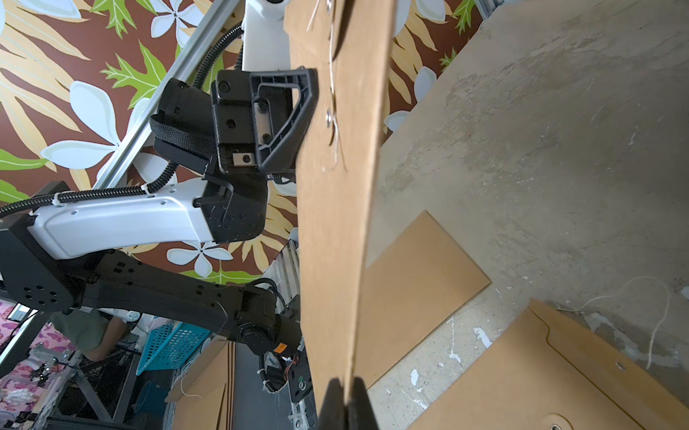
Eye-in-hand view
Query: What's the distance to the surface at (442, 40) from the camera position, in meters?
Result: 0.720 m
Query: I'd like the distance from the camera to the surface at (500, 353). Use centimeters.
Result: 30.8 cm
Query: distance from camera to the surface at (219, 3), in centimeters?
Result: 53.0 cm
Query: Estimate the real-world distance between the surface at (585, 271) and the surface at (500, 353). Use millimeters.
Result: 118 mm
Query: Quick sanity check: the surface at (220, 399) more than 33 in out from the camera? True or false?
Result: false
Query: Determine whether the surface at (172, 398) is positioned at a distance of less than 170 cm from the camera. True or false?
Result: true
